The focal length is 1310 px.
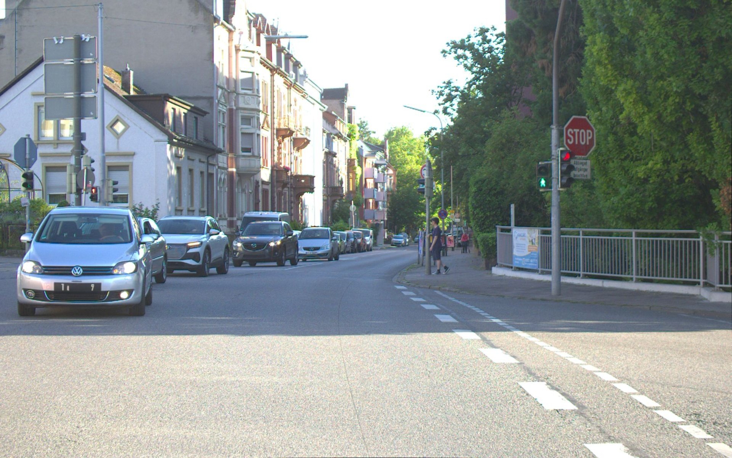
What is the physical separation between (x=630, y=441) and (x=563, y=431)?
547 mm

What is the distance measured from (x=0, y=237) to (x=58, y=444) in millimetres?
42068

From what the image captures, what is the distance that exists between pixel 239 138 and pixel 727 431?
7011 centimetres

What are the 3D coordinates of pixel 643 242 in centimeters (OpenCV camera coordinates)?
(640, 41, 2985)

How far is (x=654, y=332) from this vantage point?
17674mm

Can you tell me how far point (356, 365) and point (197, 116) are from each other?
5715 centimetres

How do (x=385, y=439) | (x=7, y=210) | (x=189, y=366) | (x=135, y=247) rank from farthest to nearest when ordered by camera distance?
(x=7, y=210), (x=135, y=247), (x=189, y=366), (x=385, y=439)

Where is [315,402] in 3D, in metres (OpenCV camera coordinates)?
(-0.37, 1.37, 10.09)

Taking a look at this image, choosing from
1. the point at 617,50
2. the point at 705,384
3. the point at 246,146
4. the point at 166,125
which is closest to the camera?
the point at 705,384

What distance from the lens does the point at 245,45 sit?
78941 mm

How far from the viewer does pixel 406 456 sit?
314 inches

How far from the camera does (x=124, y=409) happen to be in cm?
983

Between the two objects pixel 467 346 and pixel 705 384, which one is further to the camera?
pixel 467 346

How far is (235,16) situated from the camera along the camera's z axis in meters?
79.1

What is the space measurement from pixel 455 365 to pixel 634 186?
56.1 ft

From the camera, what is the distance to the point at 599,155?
91.8 ft

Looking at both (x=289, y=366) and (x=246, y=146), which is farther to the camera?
(x=246, y=146)

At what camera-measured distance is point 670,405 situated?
10.1m

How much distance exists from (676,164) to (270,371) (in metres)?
20.6

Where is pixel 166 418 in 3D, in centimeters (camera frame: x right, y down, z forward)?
(-142, 139, 940)

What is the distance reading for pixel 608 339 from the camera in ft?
52.4

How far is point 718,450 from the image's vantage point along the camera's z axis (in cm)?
828

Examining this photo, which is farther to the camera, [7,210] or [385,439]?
[7,210]
